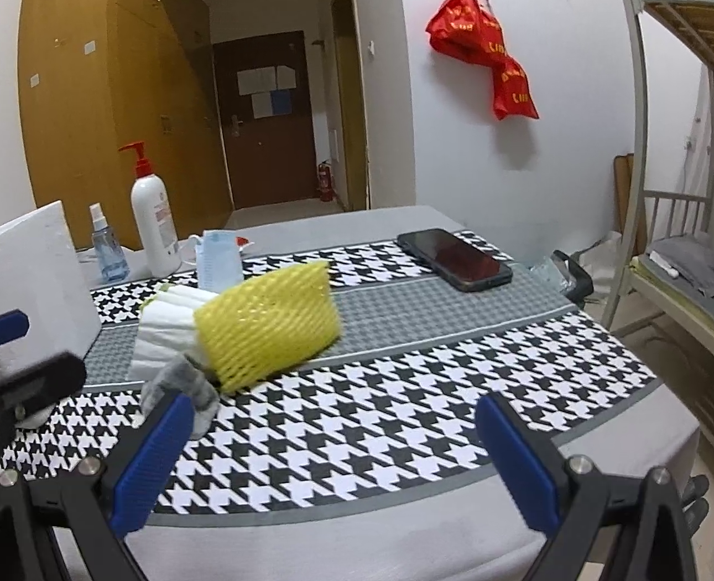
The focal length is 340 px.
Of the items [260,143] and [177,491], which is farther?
[260,143]

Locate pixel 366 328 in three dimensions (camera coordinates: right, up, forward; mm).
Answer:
(8, -33, 302)

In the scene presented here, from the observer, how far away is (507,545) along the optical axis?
0.401 ft

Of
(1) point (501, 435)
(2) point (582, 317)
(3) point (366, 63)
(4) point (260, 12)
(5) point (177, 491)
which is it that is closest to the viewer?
(1) point (501, 435)

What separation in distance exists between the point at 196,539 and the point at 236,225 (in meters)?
3.383

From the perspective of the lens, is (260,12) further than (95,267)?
Yes

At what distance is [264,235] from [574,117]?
171.3 cm

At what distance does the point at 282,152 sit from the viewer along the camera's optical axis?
11.765 ft

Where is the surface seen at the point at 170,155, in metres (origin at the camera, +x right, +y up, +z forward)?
(-1.164, 0.859, 1.784)

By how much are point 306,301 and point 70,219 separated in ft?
5.465

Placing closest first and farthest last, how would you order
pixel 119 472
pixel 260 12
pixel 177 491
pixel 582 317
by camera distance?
pixel 119 472, pixel 177 491, pixel 582 317, pixel 260 12

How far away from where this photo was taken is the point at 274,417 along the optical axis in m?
0.213

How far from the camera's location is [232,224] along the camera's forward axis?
3231 mm

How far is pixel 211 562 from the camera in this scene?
11.9 centimetres

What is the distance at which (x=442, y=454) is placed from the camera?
0.181 m

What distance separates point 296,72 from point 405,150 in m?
2.666

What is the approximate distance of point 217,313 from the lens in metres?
0.214

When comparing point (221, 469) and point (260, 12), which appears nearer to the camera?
point (221, 469)

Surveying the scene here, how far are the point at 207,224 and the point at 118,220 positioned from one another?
1.378 m

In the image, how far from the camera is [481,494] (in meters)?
0.153

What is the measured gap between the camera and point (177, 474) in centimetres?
16.6

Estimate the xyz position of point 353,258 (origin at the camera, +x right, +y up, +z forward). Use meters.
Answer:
(-0.004, 0.041, 0.437)

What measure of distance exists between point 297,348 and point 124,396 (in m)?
0.156
